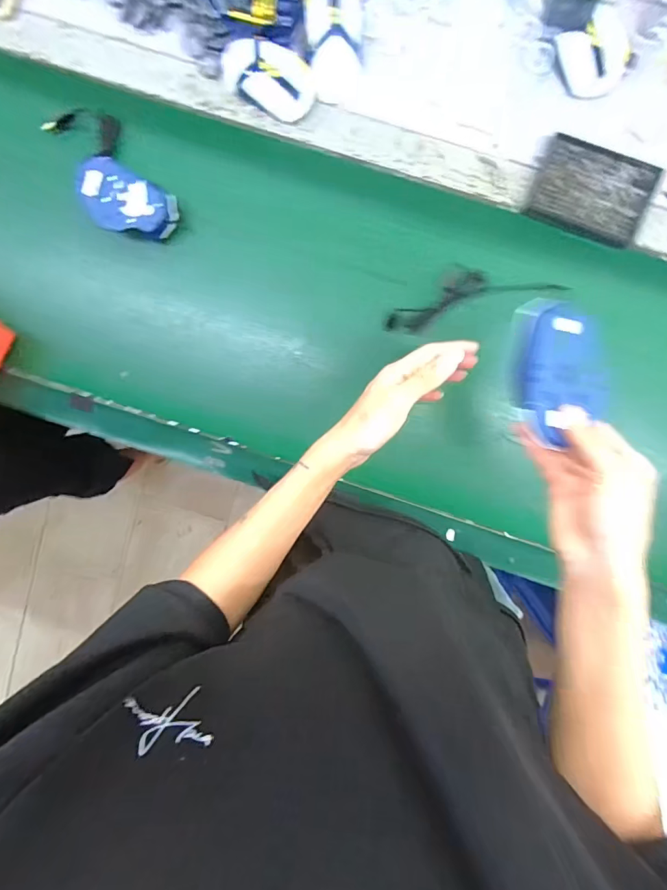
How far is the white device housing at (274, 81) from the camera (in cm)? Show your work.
Endpoints: (225, 48), (314, 104)
Physical size ≈ 12.8 cm
Size in the image = sqrt((314 - 225)^2 + (104 - 48)^2) = 105 px
Focal length ≈ 440 px
Depth = focal length * physical size / size in the image = 440 * 12.8 / 105 = 53.6 cm
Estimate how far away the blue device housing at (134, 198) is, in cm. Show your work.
Endpoints: (78, 169), (176, 229)
Physical size ≈ 14.8 cm
Size in the image = sqrt((176 - 78)^2 + (229 - 169)^2) = 115 px
Depth = focal length * physical size / size in the image = 440 * 14.8 / 115 = 56.6 cm
